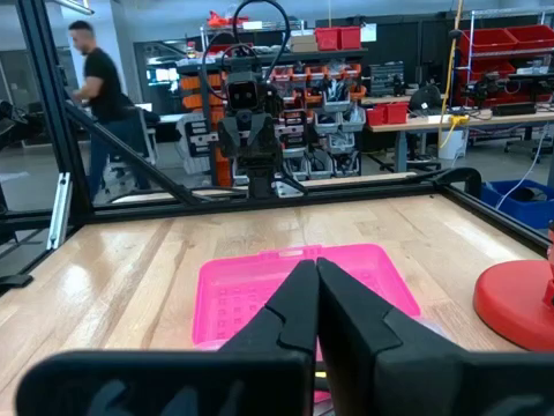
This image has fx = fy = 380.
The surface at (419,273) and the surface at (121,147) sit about 55 centimeters from each other.
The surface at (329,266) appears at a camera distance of 10 centimeters.
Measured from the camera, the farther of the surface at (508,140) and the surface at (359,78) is the surface at (508,140).
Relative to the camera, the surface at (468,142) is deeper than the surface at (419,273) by 341 centimeters.
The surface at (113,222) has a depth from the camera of 73 centimeters.
